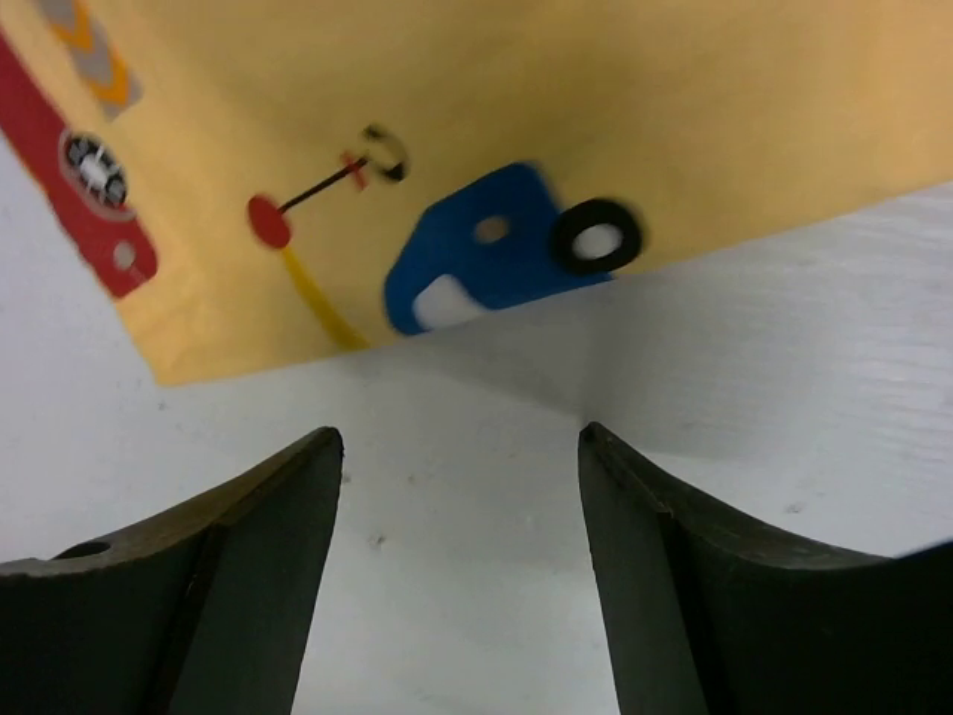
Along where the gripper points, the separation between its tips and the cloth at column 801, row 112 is 1.3 cm.
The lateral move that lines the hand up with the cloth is 5.9 cm right.
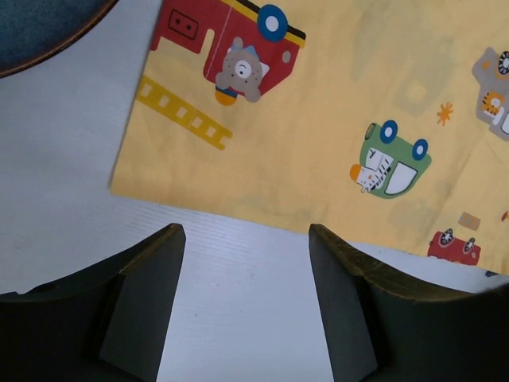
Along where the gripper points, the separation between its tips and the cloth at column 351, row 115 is 10.2 cm.
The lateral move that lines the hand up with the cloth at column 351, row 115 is 7.4 cm right.
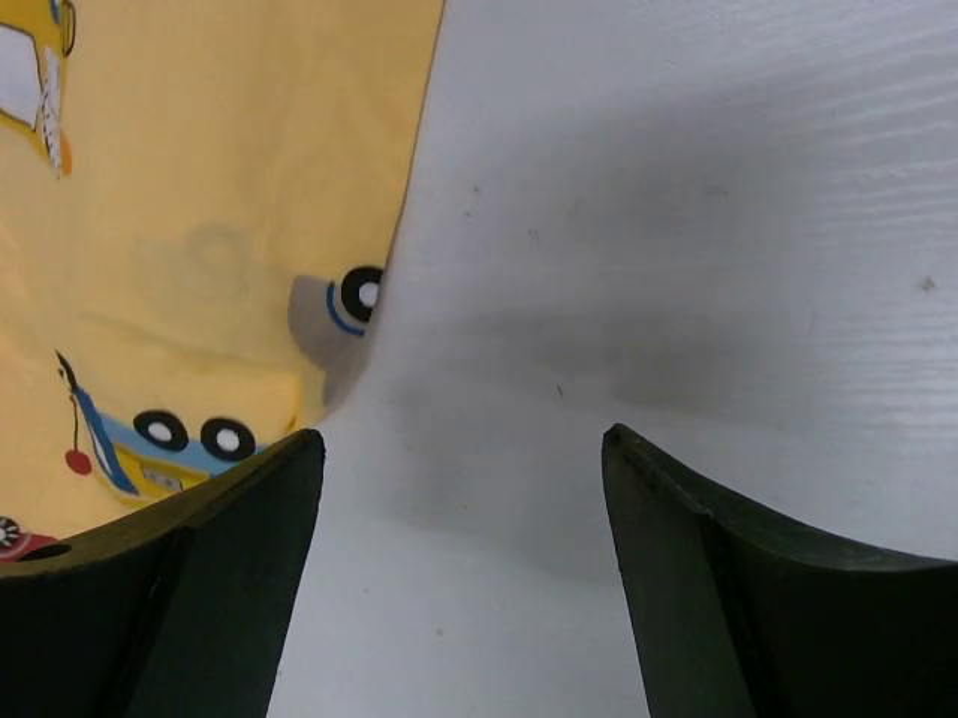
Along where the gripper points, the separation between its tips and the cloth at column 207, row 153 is 7.5 cm.
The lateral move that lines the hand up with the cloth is 7.4 cm left.
